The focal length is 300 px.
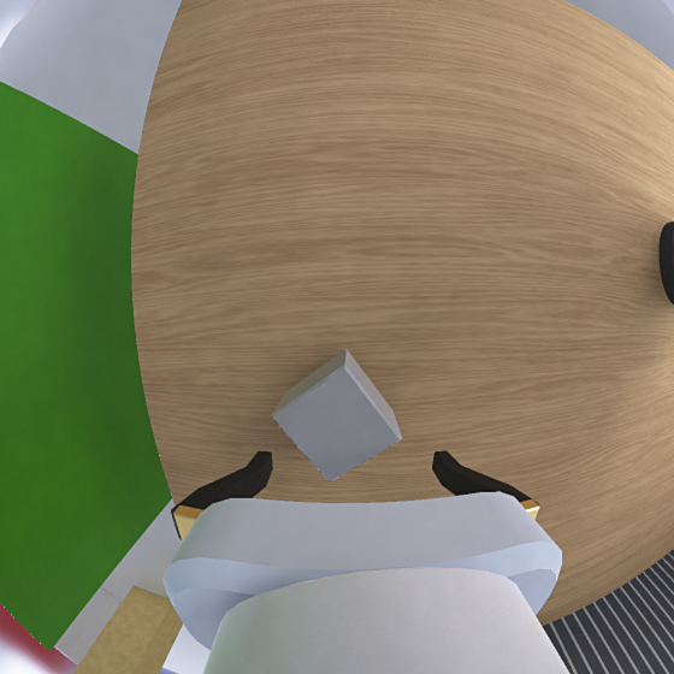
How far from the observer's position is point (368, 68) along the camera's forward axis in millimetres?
158

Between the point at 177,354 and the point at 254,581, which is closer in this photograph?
the point at 254,581

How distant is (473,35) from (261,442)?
382 millimetres

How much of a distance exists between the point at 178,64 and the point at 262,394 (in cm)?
29.5

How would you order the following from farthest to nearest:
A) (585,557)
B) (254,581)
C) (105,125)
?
(105,125), (585,557), (254,581)

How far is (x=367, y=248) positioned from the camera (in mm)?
180

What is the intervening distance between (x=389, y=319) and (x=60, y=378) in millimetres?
571

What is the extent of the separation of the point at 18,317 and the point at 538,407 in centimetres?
67.3

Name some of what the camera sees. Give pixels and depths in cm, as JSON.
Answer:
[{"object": "block", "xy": [337, 418], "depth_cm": 15.1}]

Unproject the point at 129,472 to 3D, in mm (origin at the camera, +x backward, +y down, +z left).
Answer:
(-534, 315, 483)

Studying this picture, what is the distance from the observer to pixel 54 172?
31.3 centimetres

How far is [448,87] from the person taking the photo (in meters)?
0.158

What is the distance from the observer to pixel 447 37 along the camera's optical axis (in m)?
0.148

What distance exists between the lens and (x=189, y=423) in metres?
0.204

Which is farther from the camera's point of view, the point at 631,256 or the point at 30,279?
the point at 30,279

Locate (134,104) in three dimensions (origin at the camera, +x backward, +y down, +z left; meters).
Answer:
(-0.839, -1.047, 0.911)

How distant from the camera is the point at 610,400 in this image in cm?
18.6

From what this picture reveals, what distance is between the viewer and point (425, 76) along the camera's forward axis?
15.7cm
